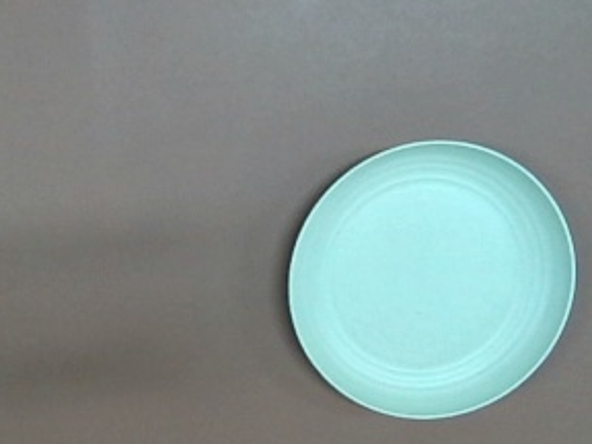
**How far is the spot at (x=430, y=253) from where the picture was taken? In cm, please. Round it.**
65cm

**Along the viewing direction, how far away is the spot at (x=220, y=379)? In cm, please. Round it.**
66cm

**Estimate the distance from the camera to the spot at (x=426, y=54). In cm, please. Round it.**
63cm

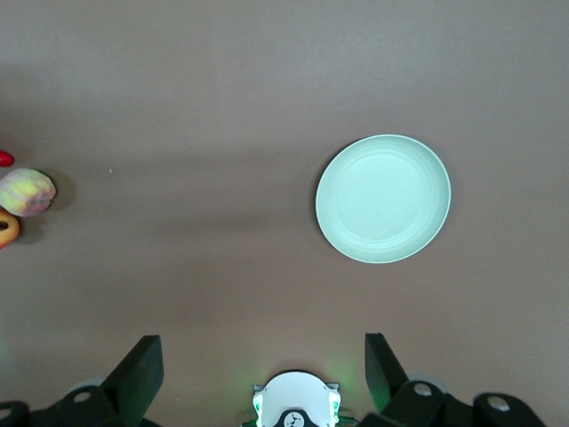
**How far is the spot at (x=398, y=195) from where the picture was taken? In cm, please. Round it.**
59cm

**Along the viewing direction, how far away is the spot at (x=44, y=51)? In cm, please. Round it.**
54cm

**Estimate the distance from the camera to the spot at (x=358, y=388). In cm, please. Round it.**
73cm

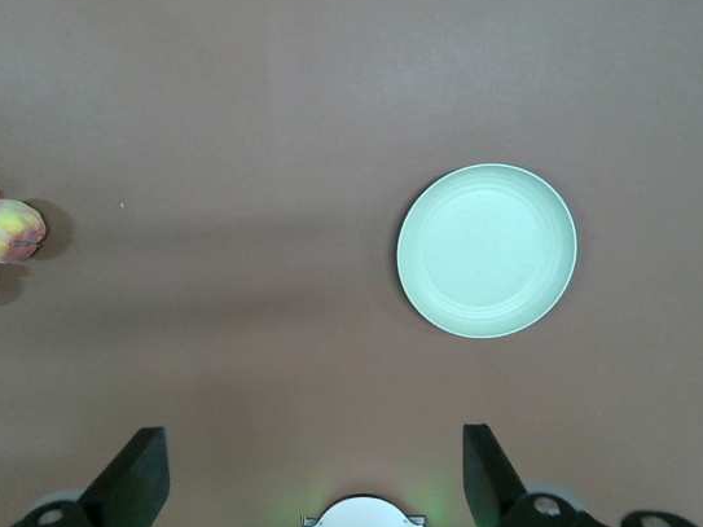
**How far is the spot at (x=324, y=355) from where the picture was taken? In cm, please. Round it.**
69cm

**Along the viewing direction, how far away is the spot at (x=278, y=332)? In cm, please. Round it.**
69cm

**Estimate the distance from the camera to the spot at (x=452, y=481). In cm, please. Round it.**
74cm

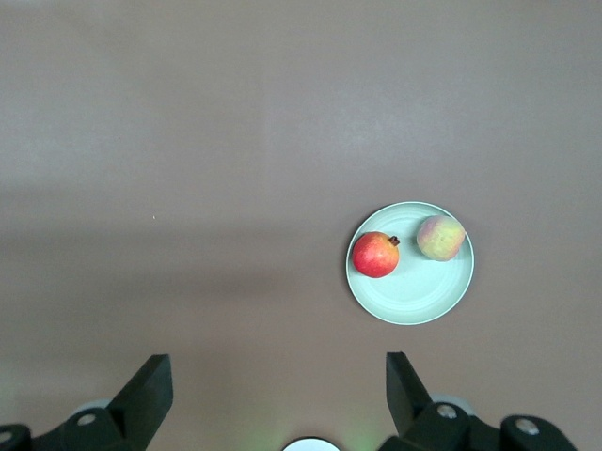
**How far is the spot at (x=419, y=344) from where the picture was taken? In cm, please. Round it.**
69cm

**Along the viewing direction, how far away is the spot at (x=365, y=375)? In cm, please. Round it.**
70cm

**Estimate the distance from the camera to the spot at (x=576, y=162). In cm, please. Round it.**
63cm

